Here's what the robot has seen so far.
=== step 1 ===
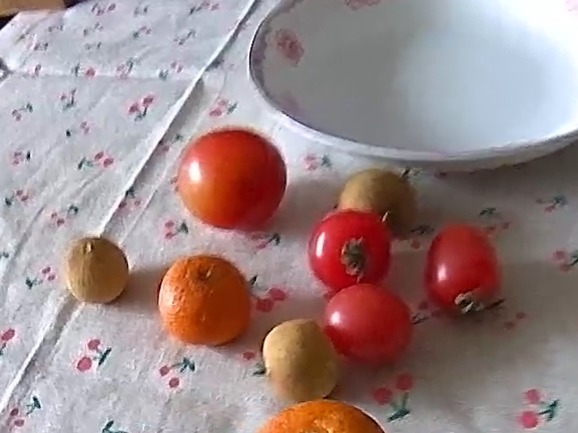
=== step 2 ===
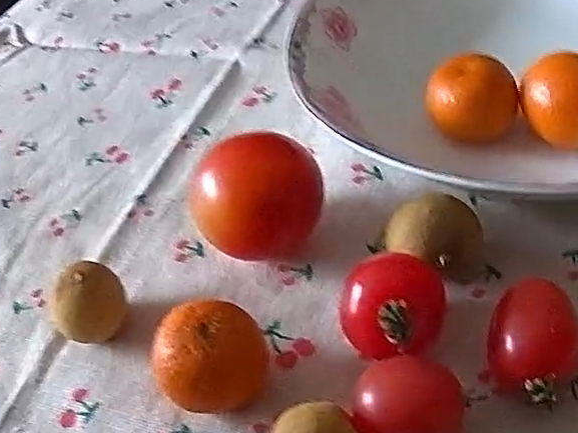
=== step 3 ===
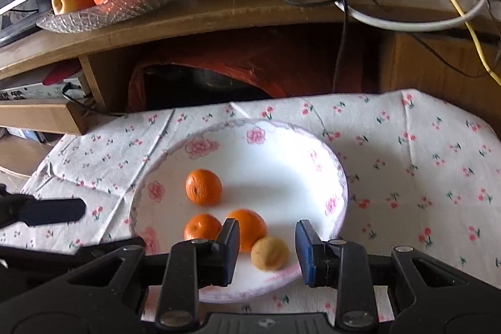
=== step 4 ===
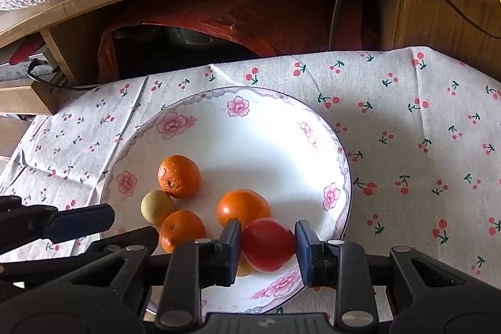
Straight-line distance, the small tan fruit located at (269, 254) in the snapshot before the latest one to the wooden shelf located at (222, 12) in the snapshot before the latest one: 238 mm.
